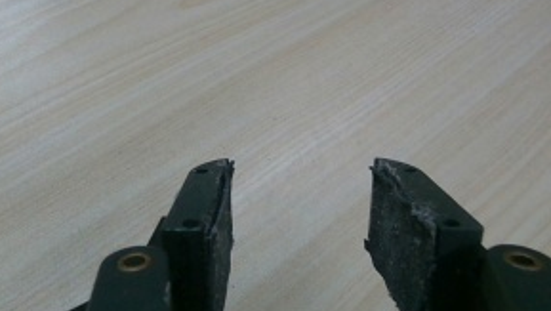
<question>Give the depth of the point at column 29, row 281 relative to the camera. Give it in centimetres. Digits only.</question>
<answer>13.2</answer>
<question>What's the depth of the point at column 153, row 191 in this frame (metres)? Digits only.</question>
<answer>0.156</answer>
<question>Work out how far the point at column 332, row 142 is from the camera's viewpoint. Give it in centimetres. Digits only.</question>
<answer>18.1</answer>
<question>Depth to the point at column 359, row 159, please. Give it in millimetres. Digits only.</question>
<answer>178</answer>
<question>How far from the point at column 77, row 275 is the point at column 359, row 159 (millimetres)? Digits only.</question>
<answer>117</answer>
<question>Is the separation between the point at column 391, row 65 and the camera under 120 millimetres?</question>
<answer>no</answer>
